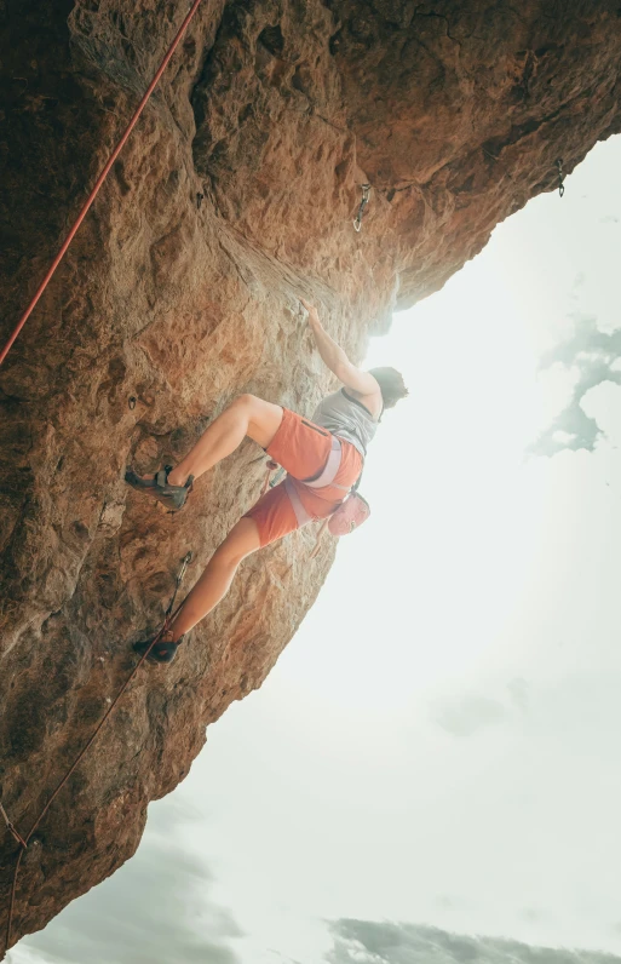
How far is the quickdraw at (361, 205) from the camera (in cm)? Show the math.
Edges: (367, 183), (356, 232)
Real size ~ 39.8 cm
Size in the image = sqrt((367 - 356)**2 + (232 - 183)**2) = 50 px
Focal length ~ 630 px
Distance from the camera = focal length * real size / size in the image = 630 * 39.8 / 50 = 501.5 cm
